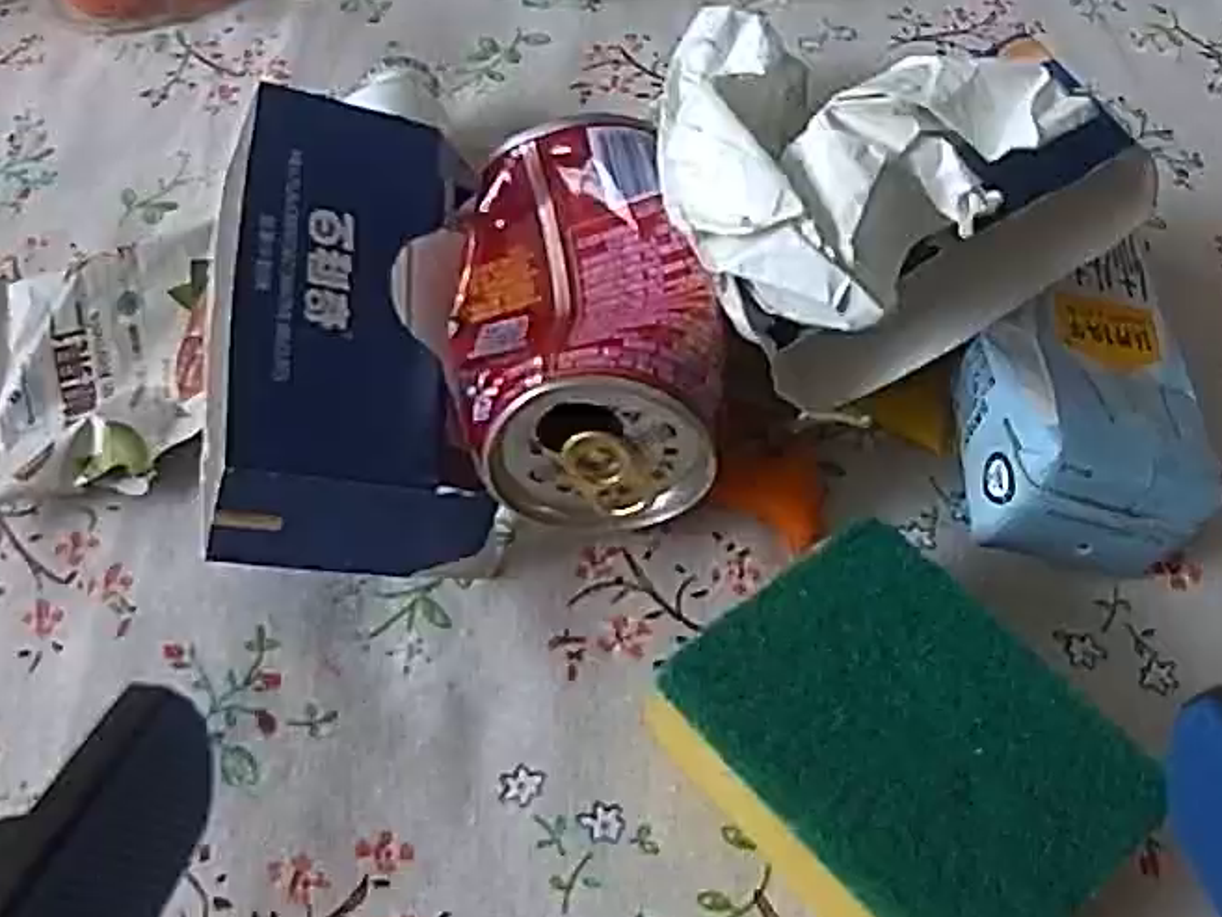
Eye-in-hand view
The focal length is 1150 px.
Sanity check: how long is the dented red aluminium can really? 9.2 centimetres.
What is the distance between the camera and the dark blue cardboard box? 22.7 centimetres.
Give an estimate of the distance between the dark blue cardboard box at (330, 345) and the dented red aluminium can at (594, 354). 5.5 centimetres.
